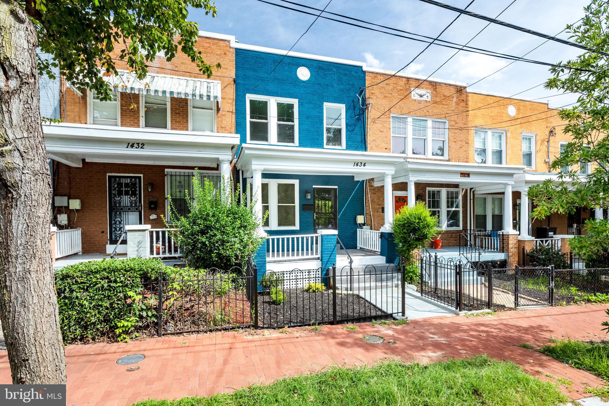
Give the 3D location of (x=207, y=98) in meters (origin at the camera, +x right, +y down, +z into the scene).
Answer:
(-3.16, -3.41, 9.72)

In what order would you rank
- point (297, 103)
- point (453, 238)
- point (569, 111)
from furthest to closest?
point (453, 238)
point (297, 103)
point (569, 111)

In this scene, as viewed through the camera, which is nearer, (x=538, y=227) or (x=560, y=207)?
(x=560, y=207)

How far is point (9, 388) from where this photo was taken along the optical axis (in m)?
2.45

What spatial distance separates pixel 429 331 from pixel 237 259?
4.65 metres

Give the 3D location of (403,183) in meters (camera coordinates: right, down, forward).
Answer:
(4.56, -0.91, 13.69)

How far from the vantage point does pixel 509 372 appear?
159 inches

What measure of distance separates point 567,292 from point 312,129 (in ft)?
32.7

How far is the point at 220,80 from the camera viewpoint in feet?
35.2

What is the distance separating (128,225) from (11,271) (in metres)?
7.98

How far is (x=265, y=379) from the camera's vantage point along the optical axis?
4016mm

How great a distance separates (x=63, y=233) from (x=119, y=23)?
6.32 metres

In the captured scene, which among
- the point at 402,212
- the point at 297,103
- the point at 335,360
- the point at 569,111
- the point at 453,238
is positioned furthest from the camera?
the point at 453,238

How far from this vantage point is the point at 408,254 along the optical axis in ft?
32.4

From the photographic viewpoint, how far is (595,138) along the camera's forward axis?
612cm

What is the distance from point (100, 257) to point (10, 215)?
790 centimetres

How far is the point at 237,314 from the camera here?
6363mm

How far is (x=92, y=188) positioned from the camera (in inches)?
396

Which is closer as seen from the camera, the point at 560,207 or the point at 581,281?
the point at 560,207

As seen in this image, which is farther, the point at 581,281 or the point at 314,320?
the point at 581,281

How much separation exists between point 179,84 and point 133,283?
6.91 m

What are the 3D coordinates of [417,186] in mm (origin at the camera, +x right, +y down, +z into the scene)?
(5306, -783, 14023)

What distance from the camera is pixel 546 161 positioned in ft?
51.4
